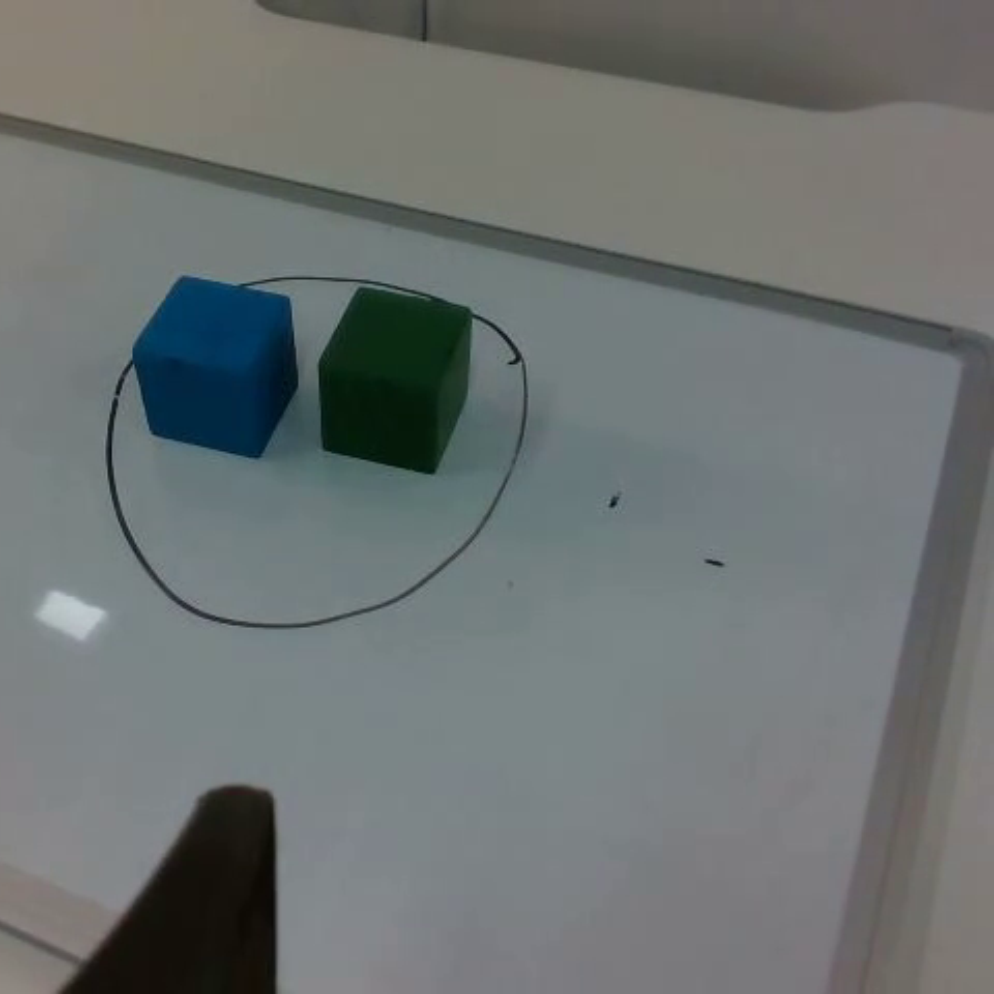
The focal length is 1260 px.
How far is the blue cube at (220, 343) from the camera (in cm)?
51.5
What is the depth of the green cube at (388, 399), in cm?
50.1
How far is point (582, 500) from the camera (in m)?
0.500
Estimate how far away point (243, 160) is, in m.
0.672
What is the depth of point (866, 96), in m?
0.706
